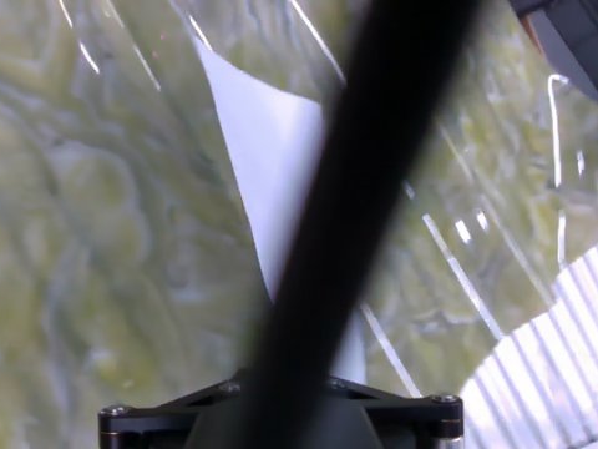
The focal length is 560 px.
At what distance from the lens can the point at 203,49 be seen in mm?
483

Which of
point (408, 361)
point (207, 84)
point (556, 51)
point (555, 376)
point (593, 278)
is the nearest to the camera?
point (207, 84)

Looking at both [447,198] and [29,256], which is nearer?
[29,256]

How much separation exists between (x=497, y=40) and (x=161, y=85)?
0.498 meters

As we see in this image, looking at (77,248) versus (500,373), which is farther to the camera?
(500,373)

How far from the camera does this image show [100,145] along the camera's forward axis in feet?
1.350

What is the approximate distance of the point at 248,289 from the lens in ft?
1.491

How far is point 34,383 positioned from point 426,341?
0.357 m

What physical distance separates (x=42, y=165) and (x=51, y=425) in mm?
173

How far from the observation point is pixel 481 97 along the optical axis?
2.310 ft

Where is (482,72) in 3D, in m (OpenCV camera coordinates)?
(0.231, -0.190, 0.719)

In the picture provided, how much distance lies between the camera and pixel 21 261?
366 millimetres

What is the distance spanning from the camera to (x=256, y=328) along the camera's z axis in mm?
450

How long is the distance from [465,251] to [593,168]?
0.255m

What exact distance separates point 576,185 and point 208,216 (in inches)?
20.71

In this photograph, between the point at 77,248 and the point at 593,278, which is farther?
the point at 593,278

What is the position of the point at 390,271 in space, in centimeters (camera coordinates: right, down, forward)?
(9.0, 4.6, 55.2)

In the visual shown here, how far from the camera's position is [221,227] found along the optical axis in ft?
1.486

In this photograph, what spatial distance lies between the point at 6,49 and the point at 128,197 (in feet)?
0.427

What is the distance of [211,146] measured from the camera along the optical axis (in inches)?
18.31

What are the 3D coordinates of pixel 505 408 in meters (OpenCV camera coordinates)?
(0.217, 0.194, 0.599)

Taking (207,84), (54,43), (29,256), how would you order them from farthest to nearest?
(207,84)
(54,43)
(29,256)

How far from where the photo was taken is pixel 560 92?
2.577ft
